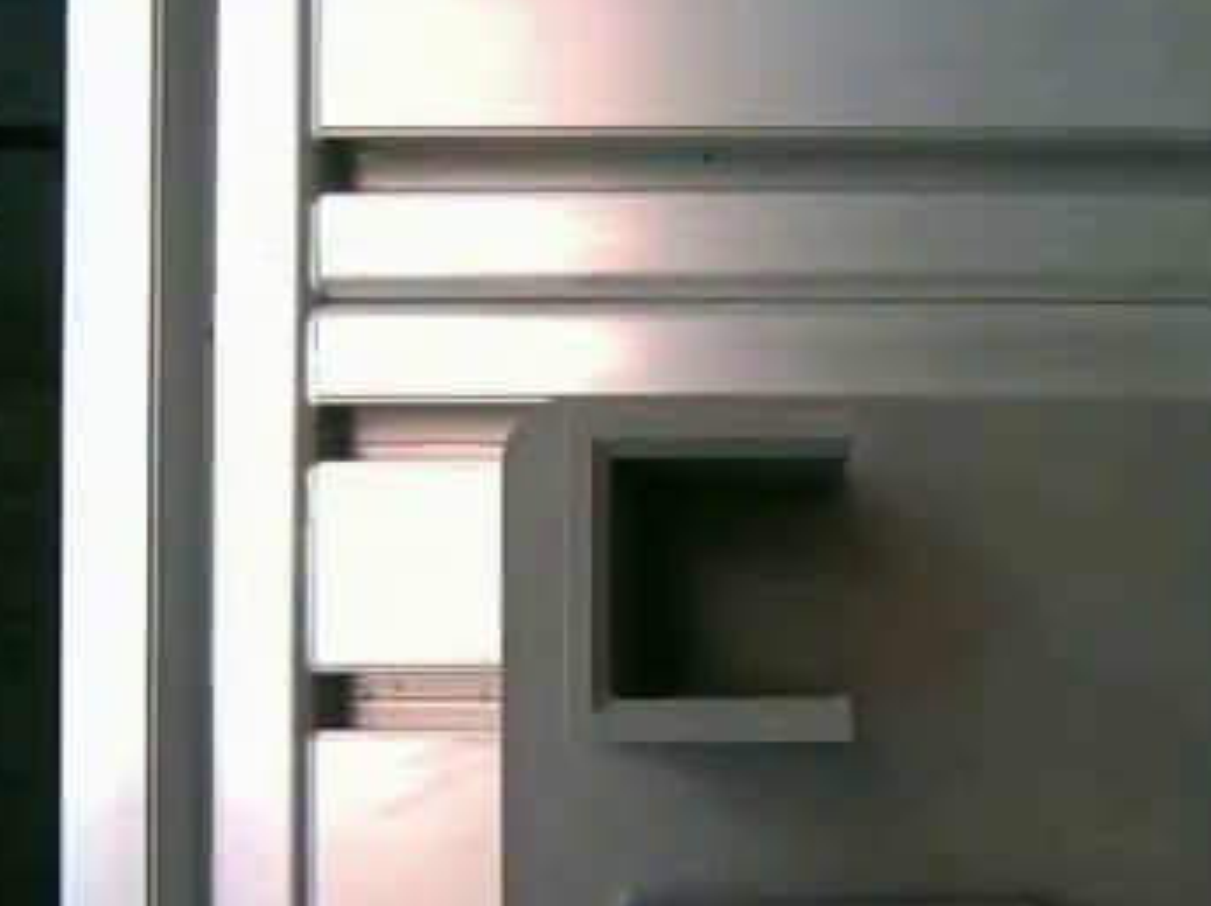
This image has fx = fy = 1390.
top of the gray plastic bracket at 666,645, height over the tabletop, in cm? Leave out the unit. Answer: 4.7
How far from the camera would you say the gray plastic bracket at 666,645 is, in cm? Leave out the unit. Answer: 19.9
